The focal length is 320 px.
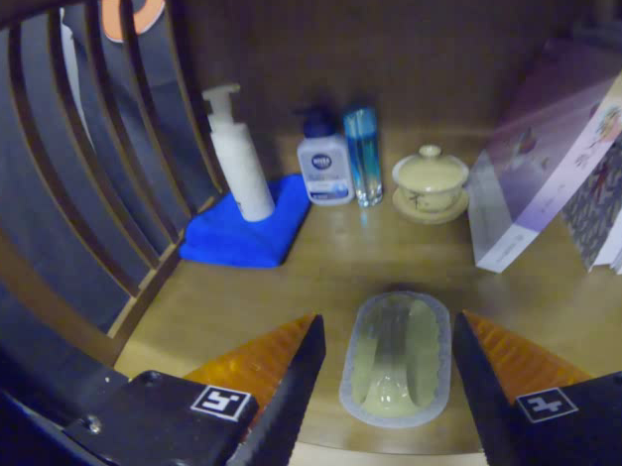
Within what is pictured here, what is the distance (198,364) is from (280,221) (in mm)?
202

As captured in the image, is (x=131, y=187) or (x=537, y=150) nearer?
(x=537, y=150)

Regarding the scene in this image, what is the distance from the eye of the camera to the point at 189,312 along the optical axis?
12.05 inches

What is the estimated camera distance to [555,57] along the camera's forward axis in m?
0.182

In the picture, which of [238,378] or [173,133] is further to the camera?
[173,133]

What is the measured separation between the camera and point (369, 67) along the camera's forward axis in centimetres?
28.8

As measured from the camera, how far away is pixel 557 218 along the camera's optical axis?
0.280 meters

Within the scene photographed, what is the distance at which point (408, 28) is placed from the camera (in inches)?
9.51

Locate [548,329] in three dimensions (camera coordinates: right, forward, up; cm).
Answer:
(18.2, 19.5, -10.0)

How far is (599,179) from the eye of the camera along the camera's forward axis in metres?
0.191

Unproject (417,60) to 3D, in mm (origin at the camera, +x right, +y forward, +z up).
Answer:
(99, 266, 200)

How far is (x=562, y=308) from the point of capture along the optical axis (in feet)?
0.667

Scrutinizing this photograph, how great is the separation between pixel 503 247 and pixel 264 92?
1.054ft

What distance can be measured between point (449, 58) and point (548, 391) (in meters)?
0.329

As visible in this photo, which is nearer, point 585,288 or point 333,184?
point 585,288

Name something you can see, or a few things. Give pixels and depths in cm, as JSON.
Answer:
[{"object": "white pump bottle", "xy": [241, 154], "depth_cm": 33.1}, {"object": "wooden countertop", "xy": [333, 268], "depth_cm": 31.5}, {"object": "lidded cream cup", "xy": [431, 181], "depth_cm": 29.4}, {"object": "slim blue bottle", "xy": [363, 154], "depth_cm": 32.8}, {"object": "blue cloth", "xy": [239, 234], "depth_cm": 35.2}, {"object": "small white bottle", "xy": [324, 166], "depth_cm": 35.3}]

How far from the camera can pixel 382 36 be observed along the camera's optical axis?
25.6cm

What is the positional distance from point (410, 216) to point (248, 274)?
188 mm
